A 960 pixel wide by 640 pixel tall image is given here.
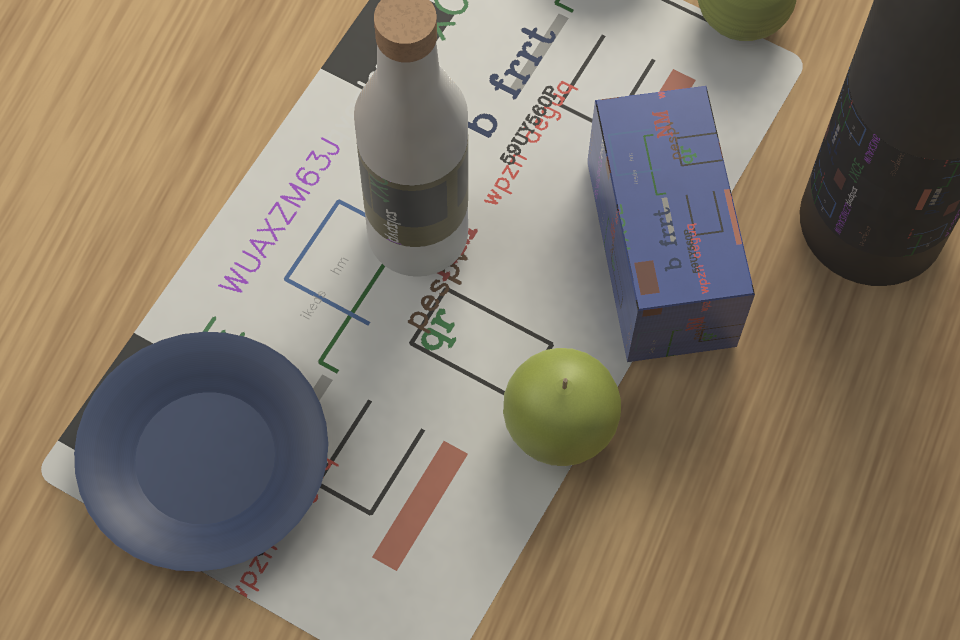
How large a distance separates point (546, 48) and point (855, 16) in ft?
0.64

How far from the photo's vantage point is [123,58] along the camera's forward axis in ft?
3.73

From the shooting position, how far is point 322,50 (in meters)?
1.14

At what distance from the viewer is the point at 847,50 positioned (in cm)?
114.0

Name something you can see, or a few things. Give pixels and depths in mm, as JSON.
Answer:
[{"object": "box", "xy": [668, 224], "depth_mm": 1007}]

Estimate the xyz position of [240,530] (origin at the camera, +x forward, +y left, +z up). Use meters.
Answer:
(1.003, 0.131, -0.115)

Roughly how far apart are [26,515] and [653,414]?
0.36 metres

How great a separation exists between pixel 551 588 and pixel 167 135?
1.193 ft

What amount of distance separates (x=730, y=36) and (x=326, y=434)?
0.35 meters

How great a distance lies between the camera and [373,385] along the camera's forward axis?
41.28 inches

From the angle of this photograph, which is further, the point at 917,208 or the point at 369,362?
the point at 369,362

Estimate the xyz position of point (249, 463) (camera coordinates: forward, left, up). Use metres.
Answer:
(1.025, 0.129, -0.080)

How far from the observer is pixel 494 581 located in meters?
1.00

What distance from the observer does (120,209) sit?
3.588 feet

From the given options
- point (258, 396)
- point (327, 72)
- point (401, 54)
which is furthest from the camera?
point (327, 72)

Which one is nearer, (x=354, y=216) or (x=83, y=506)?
(x=83, y=506)

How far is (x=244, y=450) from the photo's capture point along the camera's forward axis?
102.8 centimetres

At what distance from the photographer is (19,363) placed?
41.49 inches
